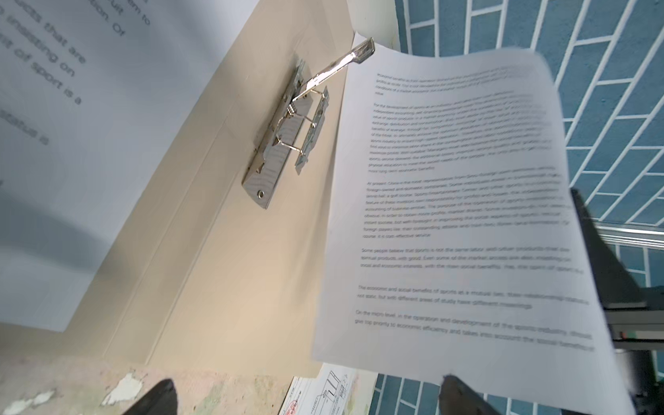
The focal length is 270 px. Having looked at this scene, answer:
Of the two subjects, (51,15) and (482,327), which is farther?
(482,327)

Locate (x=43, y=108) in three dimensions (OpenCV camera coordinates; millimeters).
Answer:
(-97, -31, 83)

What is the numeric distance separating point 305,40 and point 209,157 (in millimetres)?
127

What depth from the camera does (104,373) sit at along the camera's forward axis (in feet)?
0.345

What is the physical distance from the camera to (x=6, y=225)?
7.6 cm

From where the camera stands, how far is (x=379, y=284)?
0.204 m

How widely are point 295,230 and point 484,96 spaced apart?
0.672 feet

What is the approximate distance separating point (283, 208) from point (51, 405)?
16.1 cm

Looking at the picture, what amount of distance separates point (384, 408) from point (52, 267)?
737mm

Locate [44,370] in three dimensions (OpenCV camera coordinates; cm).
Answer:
(-11.0, 5.8, 8.7)

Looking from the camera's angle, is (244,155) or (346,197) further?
(346,197)

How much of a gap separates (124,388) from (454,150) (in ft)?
0.872

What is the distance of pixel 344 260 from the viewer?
8.64 inches

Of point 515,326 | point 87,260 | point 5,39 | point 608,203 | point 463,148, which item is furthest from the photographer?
point 608,203

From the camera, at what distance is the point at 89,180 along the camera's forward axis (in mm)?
96

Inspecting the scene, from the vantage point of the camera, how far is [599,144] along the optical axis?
0.526 m

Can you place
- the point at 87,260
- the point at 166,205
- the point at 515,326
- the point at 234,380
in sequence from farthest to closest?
the point at 234,380, the point at 515,326, the point at 166,205, the point at 87,260

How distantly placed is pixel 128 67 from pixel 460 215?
208 millimetres

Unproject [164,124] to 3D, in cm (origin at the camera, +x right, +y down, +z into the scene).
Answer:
(-7.8, -3.6, 12.1)

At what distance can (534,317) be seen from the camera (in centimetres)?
16.3

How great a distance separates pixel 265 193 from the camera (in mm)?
188

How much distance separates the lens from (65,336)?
0.298 feet
